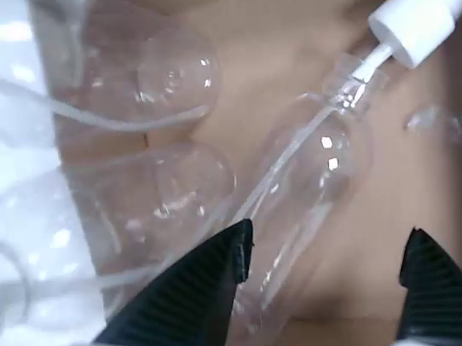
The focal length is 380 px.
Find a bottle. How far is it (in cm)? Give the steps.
Location: (315, 155)
Edge pixels: (247, 179), (325, 221)
Size in pixels = √((325 - 247)² + (221 - 179)²) = 89 px
Real size ≈ 4.0 cm
Distance from the camera = focal length · real size / size in pixels = 380 · 4.0 / 89 = 17.1 cm
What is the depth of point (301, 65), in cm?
16.1
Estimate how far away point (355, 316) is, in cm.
17.7
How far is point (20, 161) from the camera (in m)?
0.20
